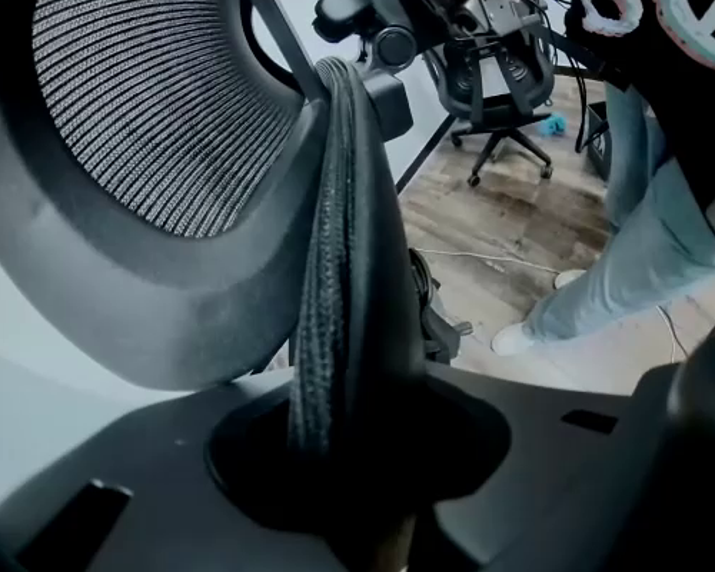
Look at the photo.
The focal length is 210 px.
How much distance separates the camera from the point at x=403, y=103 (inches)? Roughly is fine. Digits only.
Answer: 5
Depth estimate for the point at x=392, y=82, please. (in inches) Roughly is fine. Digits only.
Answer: 5
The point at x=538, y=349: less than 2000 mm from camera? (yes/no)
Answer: yes
